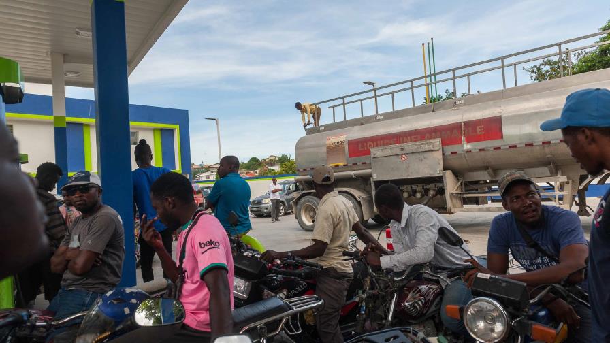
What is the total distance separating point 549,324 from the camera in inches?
88.6

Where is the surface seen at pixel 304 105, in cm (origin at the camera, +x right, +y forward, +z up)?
(-1, 1315, 203)

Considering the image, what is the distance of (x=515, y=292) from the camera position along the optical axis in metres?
2.02

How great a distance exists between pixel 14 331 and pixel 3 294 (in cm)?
204

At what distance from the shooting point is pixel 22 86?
4043mm

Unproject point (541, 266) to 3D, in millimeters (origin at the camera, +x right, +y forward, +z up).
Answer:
(1489, 2676, -598)

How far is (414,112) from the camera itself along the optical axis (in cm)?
1093

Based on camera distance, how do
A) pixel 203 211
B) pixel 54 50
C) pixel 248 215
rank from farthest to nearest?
pixel 54 50, pixel 248 215, pixel 203 211

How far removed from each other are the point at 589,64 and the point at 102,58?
2342cm

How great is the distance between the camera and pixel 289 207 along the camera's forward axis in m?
18.9

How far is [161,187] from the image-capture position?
2.33 metres

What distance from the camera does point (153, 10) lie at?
6191 mm

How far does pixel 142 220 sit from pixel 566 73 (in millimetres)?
9795

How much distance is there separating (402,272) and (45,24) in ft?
22.9

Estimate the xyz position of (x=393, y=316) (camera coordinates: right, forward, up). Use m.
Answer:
(0.61, 2.95, -1.00)

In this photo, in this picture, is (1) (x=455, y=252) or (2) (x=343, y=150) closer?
(1) (x=455, y=252)

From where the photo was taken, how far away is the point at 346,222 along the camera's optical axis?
3.64 metres

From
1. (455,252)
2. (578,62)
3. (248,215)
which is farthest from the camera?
(578,62)

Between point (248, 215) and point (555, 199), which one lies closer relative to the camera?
point (248, 215)

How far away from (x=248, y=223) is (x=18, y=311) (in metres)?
3.42

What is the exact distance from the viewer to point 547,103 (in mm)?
8664

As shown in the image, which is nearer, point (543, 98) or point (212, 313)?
point (212, 313)

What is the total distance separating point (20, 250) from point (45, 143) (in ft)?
72.9
